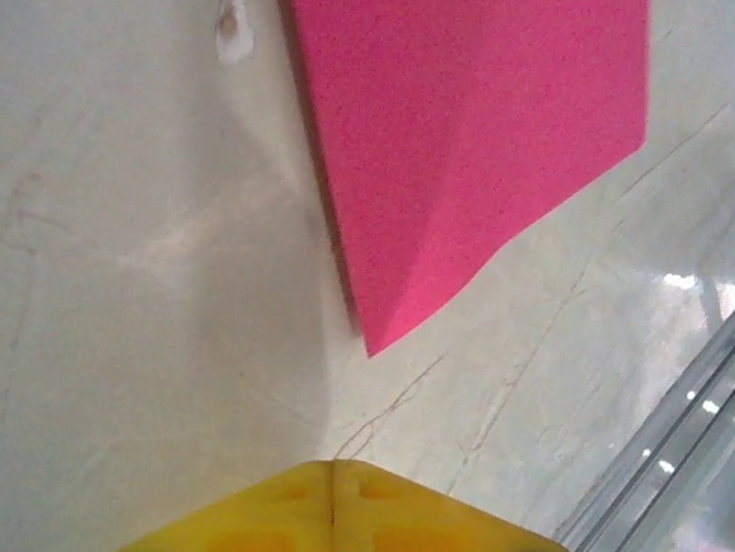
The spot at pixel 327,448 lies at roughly 10.2 centimetres from the camera.
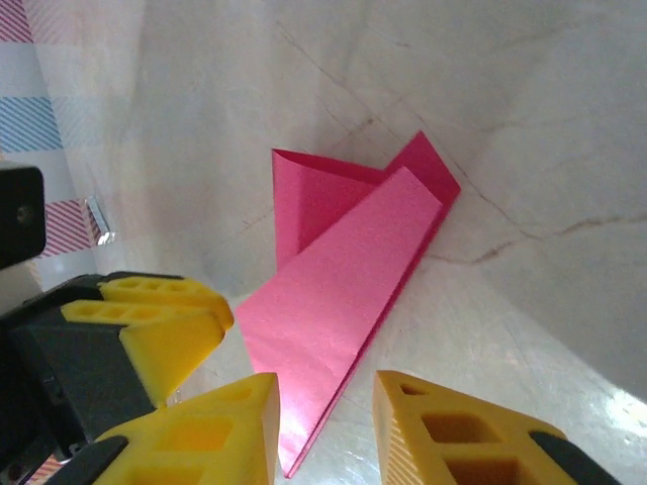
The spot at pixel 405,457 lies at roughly 6.1 centimetres from the camera.
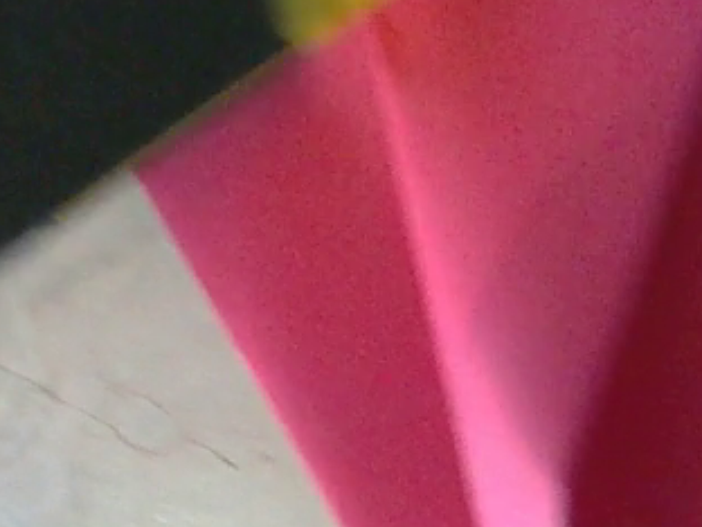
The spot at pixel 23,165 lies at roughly 7.1 centimetres from the camera.
